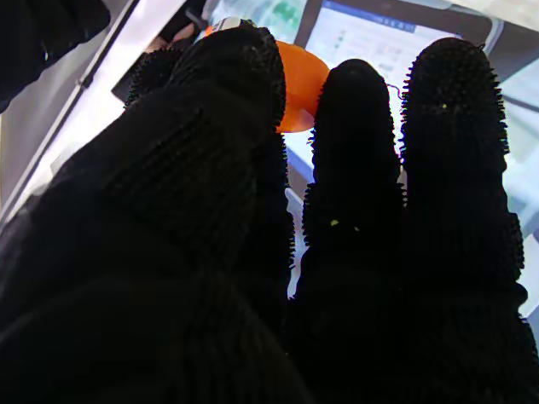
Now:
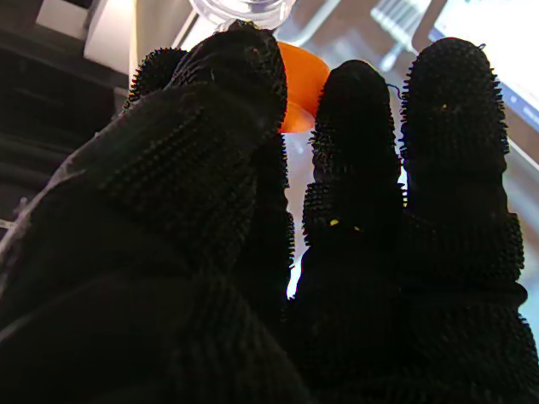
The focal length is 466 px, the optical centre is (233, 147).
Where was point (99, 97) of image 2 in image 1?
out of view
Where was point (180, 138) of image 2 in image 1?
on the gripper
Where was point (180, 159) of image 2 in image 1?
on the gripper
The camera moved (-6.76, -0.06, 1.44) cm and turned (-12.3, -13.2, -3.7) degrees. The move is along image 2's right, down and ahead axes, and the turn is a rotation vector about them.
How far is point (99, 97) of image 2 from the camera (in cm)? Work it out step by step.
Same point in image 1: out of view, so can't triangulate
Depth ≈ 414.1 cm
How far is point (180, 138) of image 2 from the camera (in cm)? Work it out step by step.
Same point in image 1: it moves with the camera, so can't triangulate
Depth ≈ 7.0 cm
